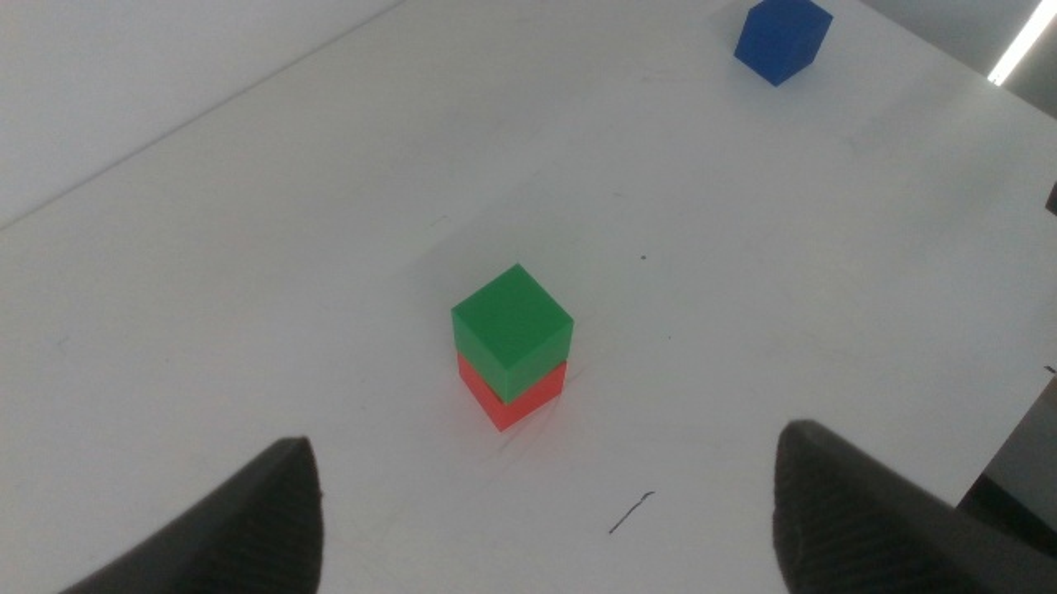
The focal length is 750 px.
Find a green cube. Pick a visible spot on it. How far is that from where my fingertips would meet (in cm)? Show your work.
Where the fingertips would meet: pixel (552, 492), depth ~ 11.9 cm
Green cube: pixel (514, 322), depth ~ 41.6 cm
Ahead = object depth - fingertip depth = 41.6 - 11.9 = 29.7 cm
Right of the fingertips ~ -1.1 cm
Down from the fingertips ~ -1.7 cm
Distance = sqrt(ahead**2 + right**2 + down**2) = sqrt(29.7**2 + (-1.1)**2 + (-1.7)**2) = 29.8 cm
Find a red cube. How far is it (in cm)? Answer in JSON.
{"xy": [530, 400], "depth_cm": 47.5}
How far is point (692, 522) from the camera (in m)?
0.467
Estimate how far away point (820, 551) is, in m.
0.103
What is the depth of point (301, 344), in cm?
53.6
